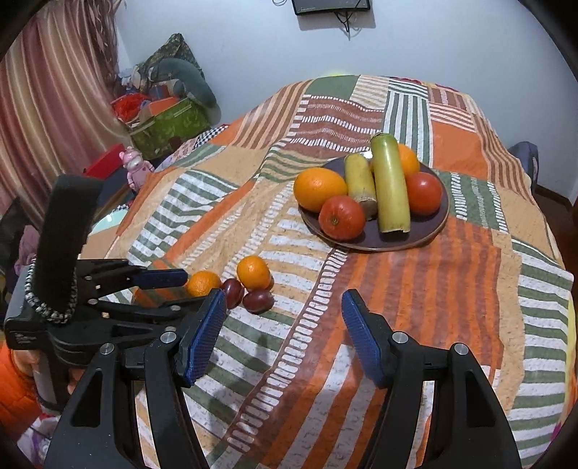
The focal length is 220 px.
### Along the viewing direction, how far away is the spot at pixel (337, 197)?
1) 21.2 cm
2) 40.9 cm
1)

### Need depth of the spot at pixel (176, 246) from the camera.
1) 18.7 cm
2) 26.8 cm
2)

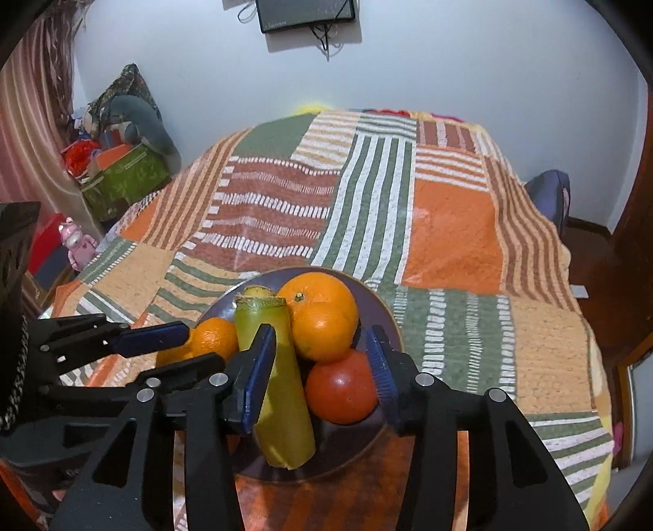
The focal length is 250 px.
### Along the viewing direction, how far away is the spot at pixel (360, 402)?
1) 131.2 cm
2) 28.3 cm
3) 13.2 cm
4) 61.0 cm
3)

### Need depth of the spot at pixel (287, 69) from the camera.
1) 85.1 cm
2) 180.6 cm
1)

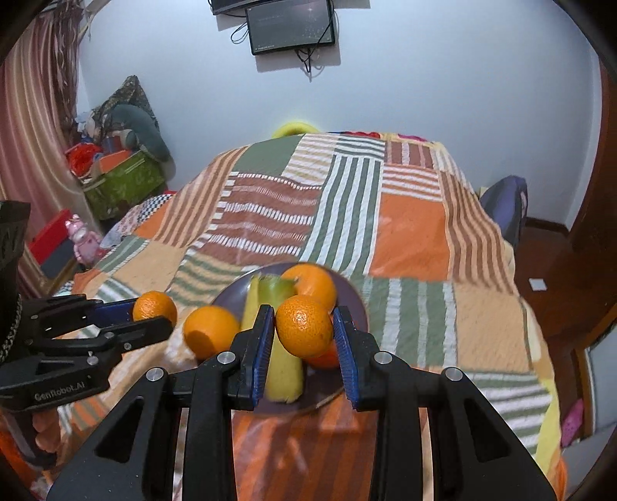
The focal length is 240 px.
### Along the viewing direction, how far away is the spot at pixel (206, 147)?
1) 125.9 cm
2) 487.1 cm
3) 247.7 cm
1)

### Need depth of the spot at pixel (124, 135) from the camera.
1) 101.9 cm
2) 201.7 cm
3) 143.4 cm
1)

